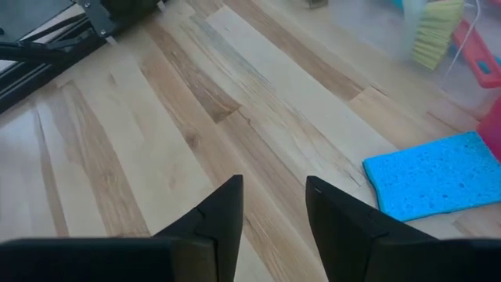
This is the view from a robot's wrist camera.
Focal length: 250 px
**Question:** Report fingertip-to-lone sponge located at x=436, y=174 range. A rough figure will do. Tell me briefly.
**Answer:** 0.19 m in a straight line.

